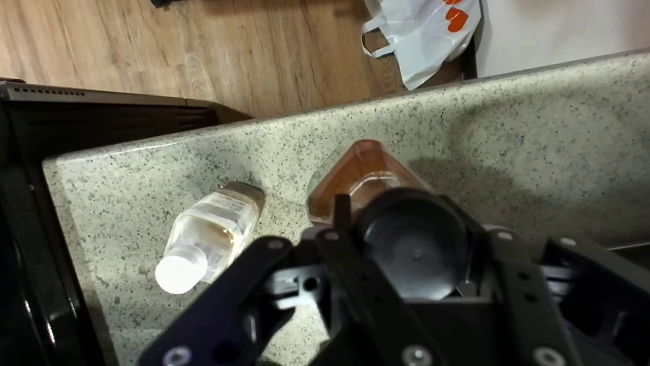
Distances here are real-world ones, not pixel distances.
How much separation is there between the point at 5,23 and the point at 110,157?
1209 millimetres

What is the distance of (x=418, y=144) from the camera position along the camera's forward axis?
47.5cm

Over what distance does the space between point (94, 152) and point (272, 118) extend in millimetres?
230

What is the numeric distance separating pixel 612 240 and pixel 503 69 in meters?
0.65

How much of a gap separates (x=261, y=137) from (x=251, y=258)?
0.37 metres

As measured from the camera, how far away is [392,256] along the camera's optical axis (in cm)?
13.8

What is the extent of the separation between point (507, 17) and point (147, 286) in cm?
100.1

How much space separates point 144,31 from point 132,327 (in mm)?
1061

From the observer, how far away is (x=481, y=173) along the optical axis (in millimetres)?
483

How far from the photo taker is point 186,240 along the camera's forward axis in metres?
0.30

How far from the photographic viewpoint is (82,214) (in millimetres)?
483

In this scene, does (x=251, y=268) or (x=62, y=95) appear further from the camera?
(x=62, y=95)

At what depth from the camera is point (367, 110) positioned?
18.33 inches

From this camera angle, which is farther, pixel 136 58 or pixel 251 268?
pixel 136 58

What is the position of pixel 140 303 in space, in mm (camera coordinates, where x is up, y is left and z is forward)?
(-162, 253, 506)

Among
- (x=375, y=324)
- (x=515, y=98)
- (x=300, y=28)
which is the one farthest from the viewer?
(x=300, y=28)

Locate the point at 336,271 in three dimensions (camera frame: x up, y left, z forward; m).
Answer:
(-0.024, -0.003, 0.104)

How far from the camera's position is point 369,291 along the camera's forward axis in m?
0.09

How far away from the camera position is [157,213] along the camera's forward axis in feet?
1.59

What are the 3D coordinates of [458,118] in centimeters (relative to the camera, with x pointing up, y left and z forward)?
(8.3, -16.6, 46.9)

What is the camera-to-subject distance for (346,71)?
4.157 feet

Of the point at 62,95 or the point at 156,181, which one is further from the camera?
the point at 62,95

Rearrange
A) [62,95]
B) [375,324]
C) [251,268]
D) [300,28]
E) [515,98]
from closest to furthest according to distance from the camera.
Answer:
[375,324]
[251,268]
[515,98]
[62,95]
[300,28]
